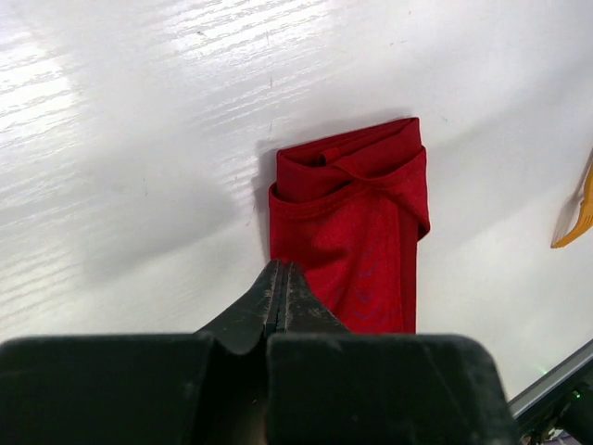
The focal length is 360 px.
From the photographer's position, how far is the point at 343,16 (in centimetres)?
15.8

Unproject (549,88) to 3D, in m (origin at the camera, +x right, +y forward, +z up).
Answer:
(0.165, 0.236, 0.092)

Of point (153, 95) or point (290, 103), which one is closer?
point (153, 95)

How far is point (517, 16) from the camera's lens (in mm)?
201

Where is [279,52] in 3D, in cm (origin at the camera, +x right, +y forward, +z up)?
(-0.8, 15.2, 7.4)

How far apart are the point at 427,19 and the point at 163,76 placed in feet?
0.43

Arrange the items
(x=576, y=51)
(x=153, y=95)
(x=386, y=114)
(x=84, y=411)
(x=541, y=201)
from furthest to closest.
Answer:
(x=541, y=201), (x=576, y=51), (x=386, y=114), (x=153, y=95), (x=84, y=411)

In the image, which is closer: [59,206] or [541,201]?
[59,206]

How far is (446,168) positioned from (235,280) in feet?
0.47

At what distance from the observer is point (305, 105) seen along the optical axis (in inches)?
6.56

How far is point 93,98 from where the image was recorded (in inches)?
5.12

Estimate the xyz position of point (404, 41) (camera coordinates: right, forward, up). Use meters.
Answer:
(0.052, 0.176, 0.091)

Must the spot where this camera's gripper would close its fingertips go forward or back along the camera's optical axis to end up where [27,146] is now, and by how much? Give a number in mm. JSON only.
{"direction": "back", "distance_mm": 23}

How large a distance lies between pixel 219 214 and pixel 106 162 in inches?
2.02

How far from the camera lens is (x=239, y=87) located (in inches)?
5.94

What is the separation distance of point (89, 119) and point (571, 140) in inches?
12.35

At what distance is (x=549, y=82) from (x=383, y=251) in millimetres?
160

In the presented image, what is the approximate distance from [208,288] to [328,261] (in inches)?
2.49

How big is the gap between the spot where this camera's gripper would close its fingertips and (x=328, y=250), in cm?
4.6

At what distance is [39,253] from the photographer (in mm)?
142

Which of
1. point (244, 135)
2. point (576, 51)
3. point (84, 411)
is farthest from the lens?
point (576, 51)

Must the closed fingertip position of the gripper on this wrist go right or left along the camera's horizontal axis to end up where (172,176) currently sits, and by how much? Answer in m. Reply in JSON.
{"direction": "left", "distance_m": 0.048}

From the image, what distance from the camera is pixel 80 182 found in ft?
0.45

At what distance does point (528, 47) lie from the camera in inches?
8.43

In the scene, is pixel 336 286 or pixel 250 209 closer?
pixel 250 209

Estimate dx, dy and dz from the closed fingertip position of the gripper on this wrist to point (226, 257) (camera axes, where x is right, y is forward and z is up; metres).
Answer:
(-0.030, 0.029, 0.002)

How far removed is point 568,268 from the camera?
34.7 cm
